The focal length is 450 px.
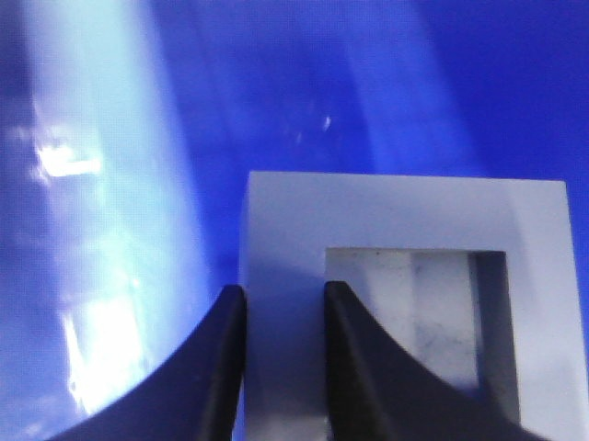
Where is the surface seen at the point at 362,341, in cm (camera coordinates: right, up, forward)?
(1.5, -2.7, 8.8)

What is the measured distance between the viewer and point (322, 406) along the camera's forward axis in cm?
11.1

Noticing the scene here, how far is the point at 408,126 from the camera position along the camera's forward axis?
28.3 cm

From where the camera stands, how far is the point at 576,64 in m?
0.261

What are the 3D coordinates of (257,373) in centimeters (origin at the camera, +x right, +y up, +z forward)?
(-0.6, -4.2, 11.1)

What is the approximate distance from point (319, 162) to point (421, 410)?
0.203 meters

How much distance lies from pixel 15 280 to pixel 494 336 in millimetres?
194

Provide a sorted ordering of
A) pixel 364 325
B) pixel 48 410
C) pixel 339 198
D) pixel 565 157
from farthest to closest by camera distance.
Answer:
pixel 565 157, pixel 48 410, pixel 339 198, pixel 364 325

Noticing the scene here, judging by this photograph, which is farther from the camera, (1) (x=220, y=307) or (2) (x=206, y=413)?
(1) (x=220, y=307)

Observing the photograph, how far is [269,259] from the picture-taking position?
11.7cm

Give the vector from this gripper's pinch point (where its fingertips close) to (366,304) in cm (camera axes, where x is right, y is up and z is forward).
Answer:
(2.3, 0.1, 0.8)

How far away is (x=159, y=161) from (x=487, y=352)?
178mm

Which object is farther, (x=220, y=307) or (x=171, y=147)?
(x=171, y=147)

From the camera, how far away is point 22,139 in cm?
22.6

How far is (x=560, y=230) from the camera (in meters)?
0.128

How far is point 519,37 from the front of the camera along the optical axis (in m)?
0.289

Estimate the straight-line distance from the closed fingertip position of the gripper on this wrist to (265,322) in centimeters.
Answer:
0.9

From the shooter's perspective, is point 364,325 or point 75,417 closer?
point 364,325

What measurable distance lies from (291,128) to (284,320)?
167 mm

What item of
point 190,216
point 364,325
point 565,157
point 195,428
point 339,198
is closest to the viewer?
point 195,428

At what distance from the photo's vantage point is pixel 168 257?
0.738 ft

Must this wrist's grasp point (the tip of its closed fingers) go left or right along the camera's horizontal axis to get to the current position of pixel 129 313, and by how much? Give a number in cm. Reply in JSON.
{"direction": "left", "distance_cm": 7.2}

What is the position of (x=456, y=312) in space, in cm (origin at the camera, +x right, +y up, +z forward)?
(5.0, -3.2, 13.1)

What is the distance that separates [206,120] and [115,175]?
2.27 inches

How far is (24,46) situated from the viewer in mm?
241

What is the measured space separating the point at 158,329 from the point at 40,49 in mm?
160

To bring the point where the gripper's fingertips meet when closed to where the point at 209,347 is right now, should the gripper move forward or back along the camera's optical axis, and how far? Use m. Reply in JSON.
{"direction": "back", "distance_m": 0.035}
